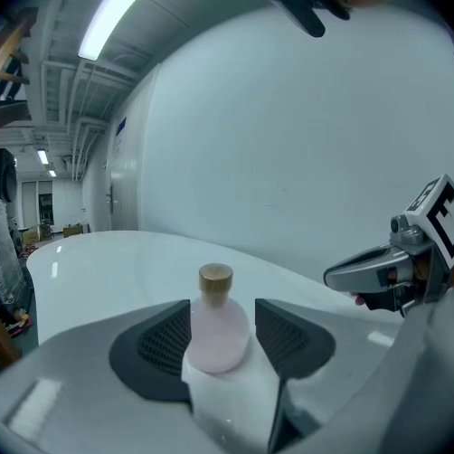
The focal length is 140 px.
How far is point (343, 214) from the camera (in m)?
0.291
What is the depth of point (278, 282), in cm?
28.6
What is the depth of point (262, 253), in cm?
43.4
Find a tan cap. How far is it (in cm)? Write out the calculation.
Pixel: (215, 277)
Edges: (199, 278), (231, 278)
Apparent span = 231 - 199 = 32 px
Actual span ~ 2.5 cm
Distance = focal length * actual span / apparent span = 140 * 2.5 / 32 = 10.9 cm
